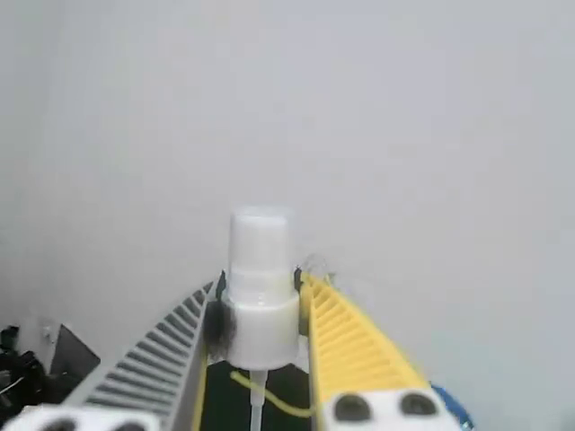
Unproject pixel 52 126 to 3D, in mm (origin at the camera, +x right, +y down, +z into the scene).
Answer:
(-488, -179, 891)

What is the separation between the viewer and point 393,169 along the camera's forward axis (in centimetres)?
56.2

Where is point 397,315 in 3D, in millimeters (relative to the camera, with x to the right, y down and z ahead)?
(168, 150, 570)

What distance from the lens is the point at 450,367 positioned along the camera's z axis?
54.2 cm

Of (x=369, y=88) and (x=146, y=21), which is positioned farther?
(x=146, y=21)

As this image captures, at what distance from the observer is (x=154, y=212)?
77.0cm

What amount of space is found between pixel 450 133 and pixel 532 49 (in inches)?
5.03

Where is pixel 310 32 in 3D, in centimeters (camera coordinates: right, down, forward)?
(5.0, -26.2, 60.9)

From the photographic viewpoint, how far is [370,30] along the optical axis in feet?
1.863

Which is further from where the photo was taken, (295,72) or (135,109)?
(135,109)

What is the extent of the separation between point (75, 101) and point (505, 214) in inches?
32.20

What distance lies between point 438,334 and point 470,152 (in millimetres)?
243

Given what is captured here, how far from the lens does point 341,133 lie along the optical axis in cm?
59.4

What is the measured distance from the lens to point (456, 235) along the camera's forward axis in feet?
1.738

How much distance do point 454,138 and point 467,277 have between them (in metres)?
0.180

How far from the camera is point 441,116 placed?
0.530 metres

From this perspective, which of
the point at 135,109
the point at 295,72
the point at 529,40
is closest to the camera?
the point at 529,40

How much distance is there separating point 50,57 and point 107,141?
0.828 ft

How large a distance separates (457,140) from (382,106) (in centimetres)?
11.0

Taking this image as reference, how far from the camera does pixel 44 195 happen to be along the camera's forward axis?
91.7 centimetres

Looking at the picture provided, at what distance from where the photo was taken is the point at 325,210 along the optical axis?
24.07 inches

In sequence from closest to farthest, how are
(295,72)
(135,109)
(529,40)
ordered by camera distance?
(529,40) < (295,72) < (135,109)

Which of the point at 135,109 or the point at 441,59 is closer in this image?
the point at 441,59
